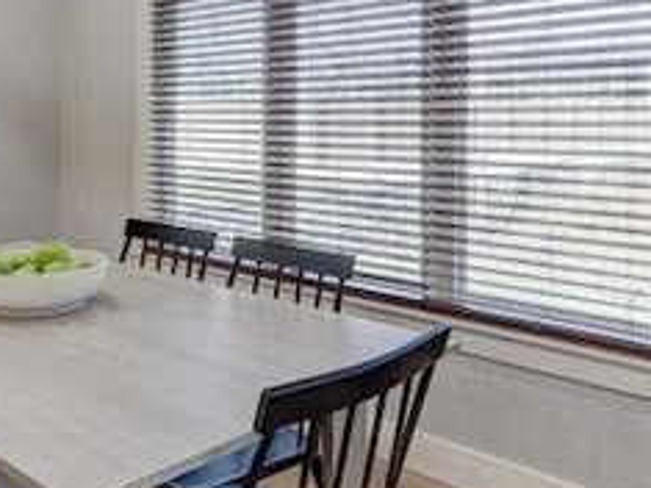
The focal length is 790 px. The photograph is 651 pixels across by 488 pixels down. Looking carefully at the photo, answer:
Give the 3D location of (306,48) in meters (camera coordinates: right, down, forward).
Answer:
(-0.08, -0.79, 3.07)

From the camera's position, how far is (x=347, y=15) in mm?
2890

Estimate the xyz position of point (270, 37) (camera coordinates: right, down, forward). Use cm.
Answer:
(-23, -87, 319)

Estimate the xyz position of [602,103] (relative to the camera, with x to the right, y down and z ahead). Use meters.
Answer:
(0.79, -0.42, 2.30)

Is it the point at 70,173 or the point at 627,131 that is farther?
the point at 70,173

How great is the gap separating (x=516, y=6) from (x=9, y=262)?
1665 mm

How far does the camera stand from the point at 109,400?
1432 millimetres

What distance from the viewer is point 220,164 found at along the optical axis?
11.4ft

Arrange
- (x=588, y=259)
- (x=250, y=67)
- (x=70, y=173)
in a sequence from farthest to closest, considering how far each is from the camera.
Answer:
1. (x=70, y=173)
2. (x=250, y=67)
3. (x=588, y=259)

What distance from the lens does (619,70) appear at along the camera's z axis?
225 centimetres

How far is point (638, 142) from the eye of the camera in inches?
88.7

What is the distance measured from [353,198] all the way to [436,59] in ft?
2.06

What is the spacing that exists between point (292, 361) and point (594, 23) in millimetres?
1362

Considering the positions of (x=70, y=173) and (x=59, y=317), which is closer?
(x=59, y=317)

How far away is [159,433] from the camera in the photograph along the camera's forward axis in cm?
131

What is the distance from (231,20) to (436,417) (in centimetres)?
180

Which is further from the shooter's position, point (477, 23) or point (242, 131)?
point (242, 131)

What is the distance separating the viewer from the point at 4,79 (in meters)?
3.96

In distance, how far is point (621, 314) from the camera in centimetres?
237

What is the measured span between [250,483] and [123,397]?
1.19 ft

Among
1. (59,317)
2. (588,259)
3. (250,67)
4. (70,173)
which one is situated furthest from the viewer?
(70,173)

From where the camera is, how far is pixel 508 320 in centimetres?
260

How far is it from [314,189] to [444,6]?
0.90 m
